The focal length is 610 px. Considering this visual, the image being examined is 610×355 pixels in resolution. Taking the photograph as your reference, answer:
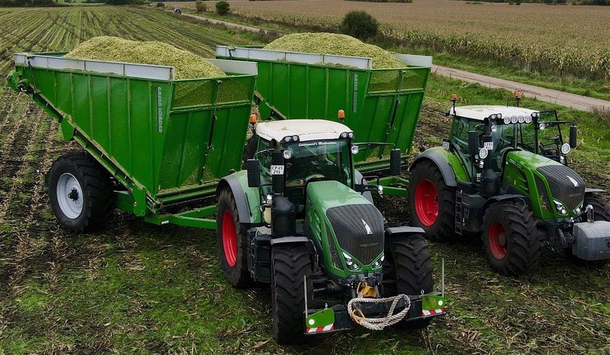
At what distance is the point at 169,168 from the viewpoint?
8469 mm

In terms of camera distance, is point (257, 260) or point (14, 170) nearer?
point (257, 260)

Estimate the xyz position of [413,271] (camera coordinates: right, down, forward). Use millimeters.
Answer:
(1108, 961, 6230)

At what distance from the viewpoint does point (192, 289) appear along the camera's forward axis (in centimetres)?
756

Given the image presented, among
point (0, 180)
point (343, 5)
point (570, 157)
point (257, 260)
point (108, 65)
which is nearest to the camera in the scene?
point (257, 260)

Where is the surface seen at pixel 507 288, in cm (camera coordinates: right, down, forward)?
(253, 139, 761)

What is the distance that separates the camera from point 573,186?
25.3 ft

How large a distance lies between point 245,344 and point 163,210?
3.42 m

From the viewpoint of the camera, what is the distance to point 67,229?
9453 millimetres

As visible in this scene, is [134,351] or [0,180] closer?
[134,351]

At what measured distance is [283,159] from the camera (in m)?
6.65

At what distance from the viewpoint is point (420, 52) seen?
105ft

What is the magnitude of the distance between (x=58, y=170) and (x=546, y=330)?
7.36 metres

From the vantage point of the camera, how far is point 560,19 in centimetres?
5184

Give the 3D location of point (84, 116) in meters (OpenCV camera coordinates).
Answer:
(-3.33, -0.92, 9.21)

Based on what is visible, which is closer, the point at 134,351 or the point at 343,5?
the point at 134,351

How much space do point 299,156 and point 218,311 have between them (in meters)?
2.01

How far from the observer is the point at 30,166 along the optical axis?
12523 mm

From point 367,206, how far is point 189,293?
2.61m

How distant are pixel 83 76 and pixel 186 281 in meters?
3.59

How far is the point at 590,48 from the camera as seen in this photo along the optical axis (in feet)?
90.8

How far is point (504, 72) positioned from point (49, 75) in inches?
836

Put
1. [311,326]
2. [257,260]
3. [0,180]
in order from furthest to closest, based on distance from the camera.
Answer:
[0,180] > [257,260] > [311,326]
